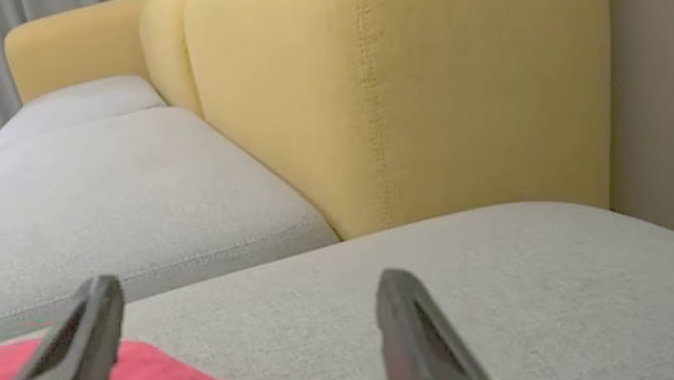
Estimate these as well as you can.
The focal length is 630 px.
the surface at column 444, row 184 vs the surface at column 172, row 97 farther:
The surface at column 172, row 97
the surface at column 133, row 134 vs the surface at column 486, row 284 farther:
The surface at column 133, row 134
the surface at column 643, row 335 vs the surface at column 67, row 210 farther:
The surface at column 67, row 210
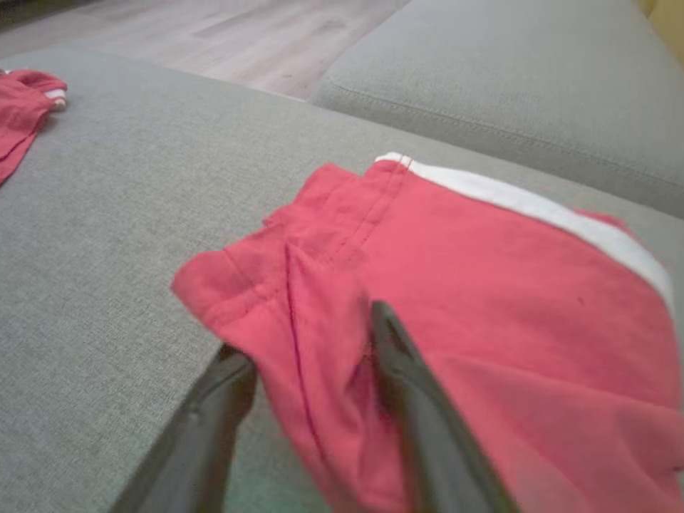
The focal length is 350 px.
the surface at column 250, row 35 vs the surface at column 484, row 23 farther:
The surface at column 250, row 35
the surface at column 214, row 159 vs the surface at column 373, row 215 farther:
The surface at column 214, row 159
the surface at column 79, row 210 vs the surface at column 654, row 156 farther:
The surface at column 654, row 156
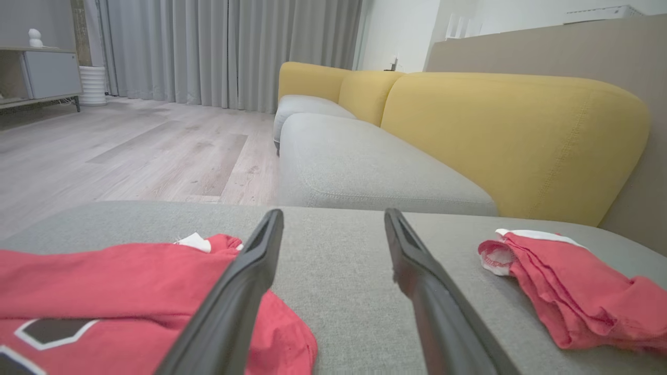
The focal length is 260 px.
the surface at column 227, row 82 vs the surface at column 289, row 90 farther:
The surface at column 227, row 82
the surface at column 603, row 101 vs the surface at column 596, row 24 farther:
The surface at column 596, row 24
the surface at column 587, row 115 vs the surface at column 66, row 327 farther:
The surface at column 587, row 115
